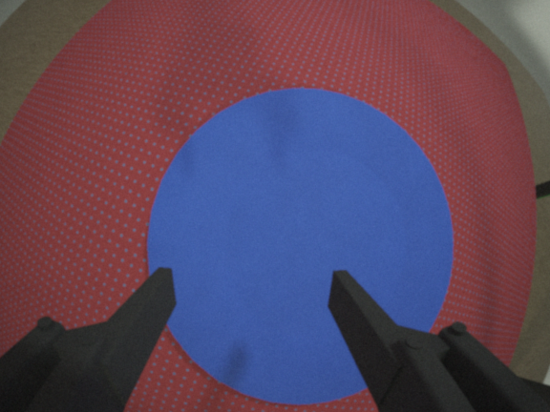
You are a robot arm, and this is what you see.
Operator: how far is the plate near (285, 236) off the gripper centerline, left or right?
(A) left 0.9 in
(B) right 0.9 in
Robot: B
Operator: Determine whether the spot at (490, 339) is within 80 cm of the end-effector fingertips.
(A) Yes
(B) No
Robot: A
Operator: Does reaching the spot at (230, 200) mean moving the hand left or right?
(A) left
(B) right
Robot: A
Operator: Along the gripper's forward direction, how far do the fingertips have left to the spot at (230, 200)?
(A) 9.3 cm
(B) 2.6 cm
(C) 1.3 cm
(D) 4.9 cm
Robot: A
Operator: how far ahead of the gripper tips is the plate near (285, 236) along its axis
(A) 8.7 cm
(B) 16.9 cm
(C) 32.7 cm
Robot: A
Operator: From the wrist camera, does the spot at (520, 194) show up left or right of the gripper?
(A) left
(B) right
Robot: B
